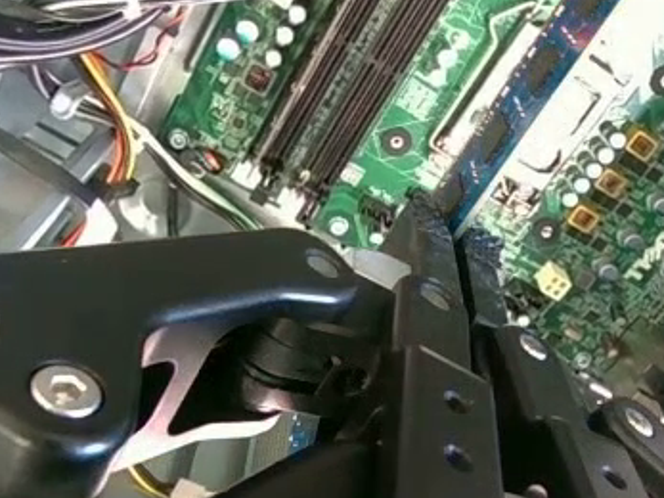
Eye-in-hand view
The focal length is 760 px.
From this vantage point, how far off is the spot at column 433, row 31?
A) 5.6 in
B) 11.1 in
B) 11.1 in
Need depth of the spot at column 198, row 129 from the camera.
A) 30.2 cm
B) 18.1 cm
A) 30.2 cm
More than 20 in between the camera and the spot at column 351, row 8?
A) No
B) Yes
A) No
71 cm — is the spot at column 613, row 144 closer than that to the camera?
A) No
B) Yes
B) Yes
